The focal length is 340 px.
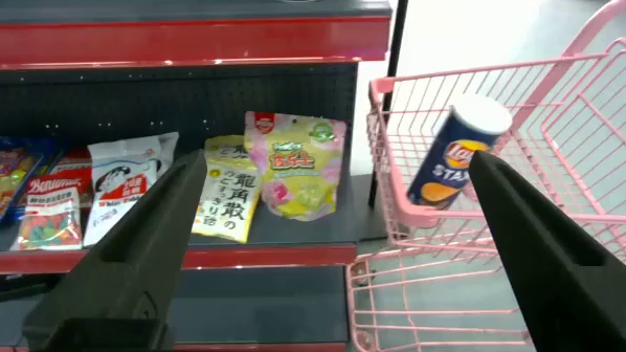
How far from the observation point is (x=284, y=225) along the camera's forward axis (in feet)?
2.15

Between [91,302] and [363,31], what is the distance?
0.32 m

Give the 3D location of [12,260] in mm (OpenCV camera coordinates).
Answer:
(-558, 156, 629)

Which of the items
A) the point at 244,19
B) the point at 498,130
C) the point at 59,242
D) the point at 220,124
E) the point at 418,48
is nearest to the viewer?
the point at 244,19

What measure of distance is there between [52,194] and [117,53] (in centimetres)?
48.5

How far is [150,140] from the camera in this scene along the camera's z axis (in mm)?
735

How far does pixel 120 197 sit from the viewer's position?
659 millimetres

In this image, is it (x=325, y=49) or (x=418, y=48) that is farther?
(x=418, y=48)

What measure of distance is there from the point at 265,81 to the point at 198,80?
138mm

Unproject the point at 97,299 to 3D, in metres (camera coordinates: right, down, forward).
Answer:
(-0.042, 0.024, 0.066)

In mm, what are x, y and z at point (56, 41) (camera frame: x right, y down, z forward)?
(-247, -129, 324)

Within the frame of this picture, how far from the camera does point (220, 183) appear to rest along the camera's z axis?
69.3 centimetres

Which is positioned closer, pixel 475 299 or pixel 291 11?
pixel 291 11

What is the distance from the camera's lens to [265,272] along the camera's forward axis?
40.07 inches

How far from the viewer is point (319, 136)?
56.5cm

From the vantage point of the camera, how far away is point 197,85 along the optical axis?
71.3cm

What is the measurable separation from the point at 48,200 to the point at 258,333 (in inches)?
23.03

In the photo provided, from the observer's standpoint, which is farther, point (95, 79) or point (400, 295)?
point (400, 295)

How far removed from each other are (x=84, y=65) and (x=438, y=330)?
1.07 meters

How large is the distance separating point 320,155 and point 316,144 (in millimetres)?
21

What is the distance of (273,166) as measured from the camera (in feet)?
1.99

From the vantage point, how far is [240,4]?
333 mm

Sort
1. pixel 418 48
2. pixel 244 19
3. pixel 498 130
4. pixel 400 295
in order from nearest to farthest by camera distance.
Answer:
pixel 244 19 → pixel 498 130 → pixel 400 295 → pixel 418 48
